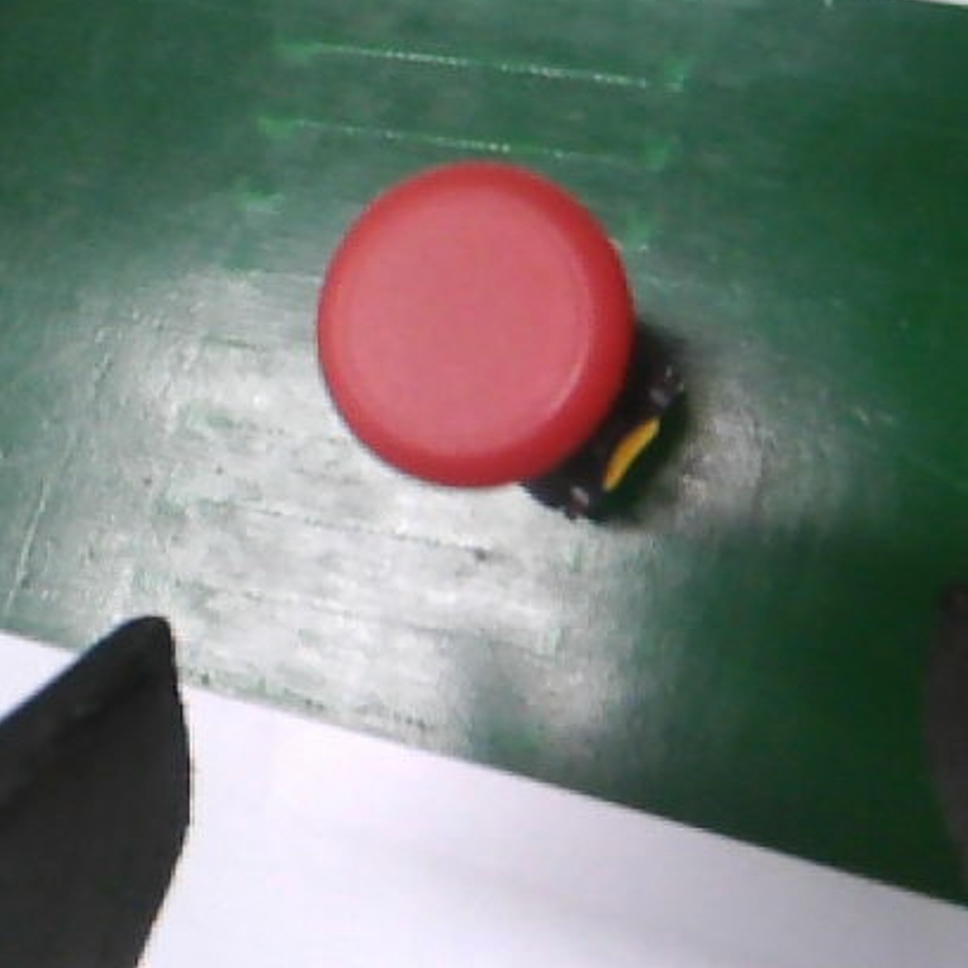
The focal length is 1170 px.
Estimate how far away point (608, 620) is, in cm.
20.2
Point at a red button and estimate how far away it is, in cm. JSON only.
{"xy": [473, 304], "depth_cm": 14.0}
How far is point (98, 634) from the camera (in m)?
0.21
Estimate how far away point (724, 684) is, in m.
0.20
